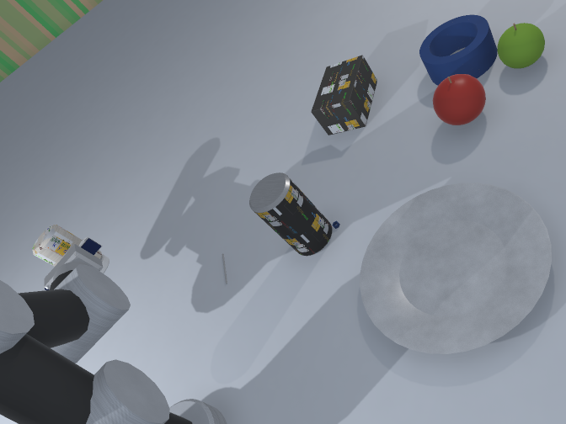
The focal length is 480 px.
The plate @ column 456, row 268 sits 54.8 cm from the camera.
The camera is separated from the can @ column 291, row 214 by 63.8 cm.
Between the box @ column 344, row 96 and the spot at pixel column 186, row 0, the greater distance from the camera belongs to the spot at pixel column 186, row 0.
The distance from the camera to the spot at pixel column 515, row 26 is 64.0 cm.
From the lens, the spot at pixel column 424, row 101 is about 75.6 cm away.
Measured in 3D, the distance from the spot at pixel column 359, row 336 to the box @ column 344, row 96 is 39.7 cm.
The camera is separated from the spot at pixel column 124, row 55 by 191.4 cm.
